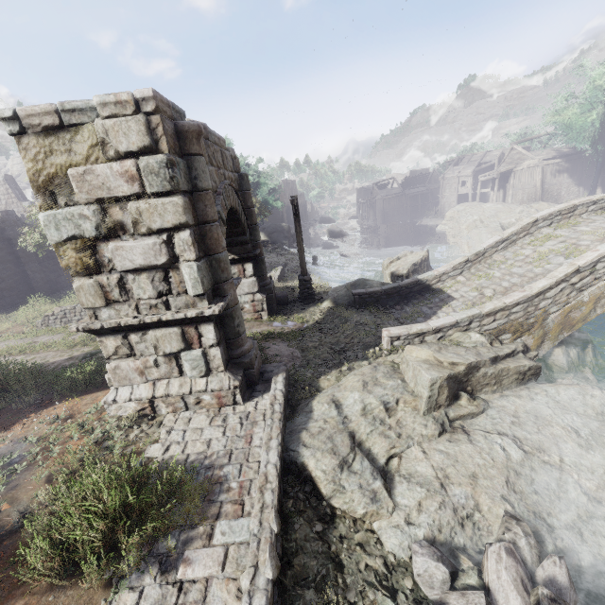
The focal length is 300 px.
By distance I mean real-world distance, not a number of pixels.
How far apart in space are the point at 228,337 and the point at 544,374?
893cm

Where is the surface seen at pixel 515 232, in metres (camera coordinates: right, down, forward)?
(8.28, -2.74, 11.75)

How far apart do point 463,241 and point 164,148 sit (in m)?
33.3

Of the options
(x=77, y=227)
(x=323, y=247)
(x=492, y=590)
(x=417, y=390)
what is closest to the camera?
(x=492, y=590)

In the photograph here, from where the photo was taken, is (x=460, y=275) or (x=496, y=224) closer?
(x=460, y=275)

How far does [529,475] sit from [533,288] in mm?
5183

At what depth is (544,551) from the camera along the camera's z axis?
4520 mm

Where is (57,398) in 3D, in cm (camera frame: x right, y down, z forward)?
(-618, 242, 762)

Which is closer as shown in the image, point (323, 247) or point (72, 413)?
point (72, 413)

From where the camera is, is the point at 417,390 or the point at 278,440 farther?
the point at 417,390

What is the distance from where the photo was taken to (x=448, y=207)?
172ft

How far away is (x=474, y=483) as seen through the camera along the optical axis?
5.22m

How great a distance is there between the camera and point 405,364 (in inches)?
313

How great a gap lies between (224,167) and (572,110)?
129 ft

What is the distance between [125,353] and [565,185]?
48525 mm

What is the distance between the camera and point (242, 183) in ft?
36.6

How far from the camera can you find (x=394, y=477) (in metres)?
5.46

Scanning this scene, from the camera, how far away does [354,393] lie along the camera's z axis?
7.06 meters

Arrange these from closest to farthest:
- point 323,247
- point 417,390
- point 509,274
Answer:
1. point 417,390
2. point 509,274
3. point 323,247

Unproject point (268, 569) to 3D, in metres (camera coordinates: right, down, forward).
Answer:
(-0.40, 3.17, 3.59)

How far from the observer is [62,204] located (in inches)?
213

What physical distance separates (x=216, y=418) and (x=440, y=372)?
5011mm

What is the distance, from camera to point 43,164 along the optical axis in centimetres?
516
